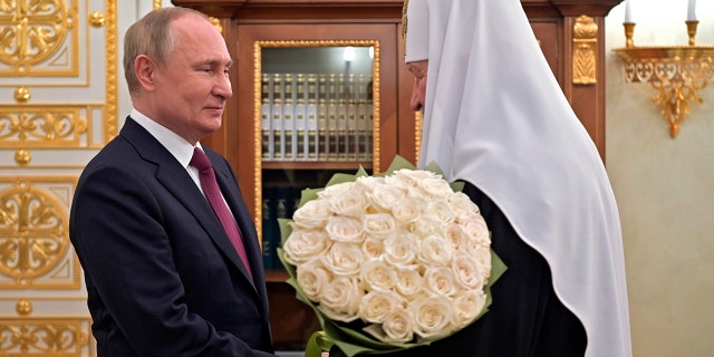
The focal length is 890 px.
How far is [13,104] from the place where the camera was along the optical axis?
3.45 meters

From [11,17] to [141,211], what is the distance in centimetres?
207

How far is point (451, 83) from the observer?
1.56 meters

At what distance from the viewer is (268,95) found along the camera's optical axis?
3584 millimetres

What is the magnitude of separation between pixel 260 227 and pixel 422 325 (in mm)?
2408

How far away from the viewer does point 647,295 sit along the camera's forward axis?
13.7 feet

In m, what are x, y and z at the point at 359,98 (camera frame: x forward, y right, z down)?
(3.59, 0.01, -0.32)

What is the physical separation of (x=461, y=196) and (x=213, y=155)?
1027 millimetres

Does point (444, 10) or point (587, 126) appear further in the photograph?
point (587, 126)

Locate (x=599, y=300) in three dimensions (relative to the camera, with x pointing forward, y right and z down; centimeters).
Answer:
(147, 40, 20)

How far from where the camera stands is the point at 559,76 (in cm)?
352

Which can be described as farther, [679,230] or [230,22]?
[679,230]

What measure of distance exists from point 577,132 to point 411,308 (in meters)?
0.49

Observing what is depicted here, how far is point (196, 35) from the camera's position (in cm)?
196

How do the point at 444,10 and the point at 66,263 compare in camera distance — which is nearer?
the point at 444,10

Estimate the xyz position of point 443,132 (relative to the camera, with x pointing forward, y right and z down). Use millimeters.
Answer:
(1547, 150, -80)

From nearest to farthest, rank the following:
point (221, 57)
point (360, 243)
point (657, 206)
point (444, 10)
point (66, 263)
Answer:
1. point (360, 243)
2. point (444, 10)
3. point (221, 57)
4. point (66, 263)
5. point (657, 206)

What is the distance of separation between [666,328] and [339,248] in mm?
3316

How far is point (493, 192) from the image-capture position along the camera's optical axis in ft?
4.69

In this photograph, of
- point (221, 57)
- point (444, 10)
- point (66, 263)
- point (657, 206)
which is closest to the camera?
point (444, 10)

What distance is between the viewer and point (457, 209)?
133 centimetres

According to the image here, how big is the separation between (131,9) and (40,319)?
4.07ft

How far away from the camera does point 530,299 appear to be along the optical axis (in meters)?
1.41
